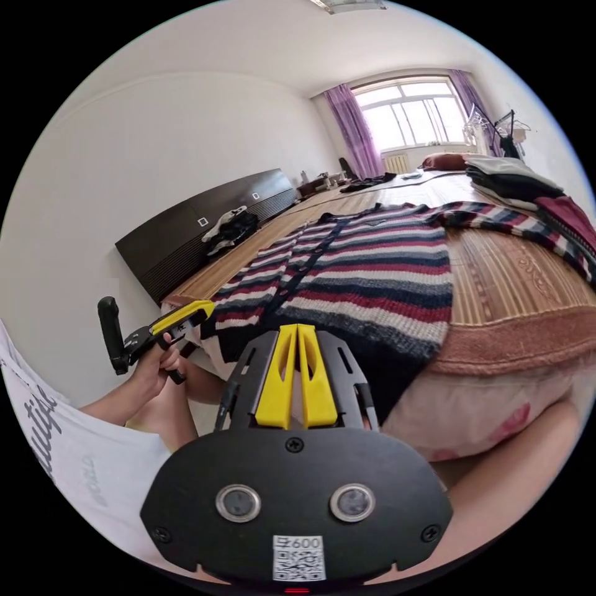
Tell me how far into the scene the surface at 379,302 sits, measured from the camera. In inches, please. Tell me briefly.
I'd estimate 8.7 inches.
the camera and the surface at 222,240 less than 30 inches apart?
No.
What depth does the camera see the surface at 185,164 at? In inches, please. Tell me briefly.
Estimated at 44.1 inches.
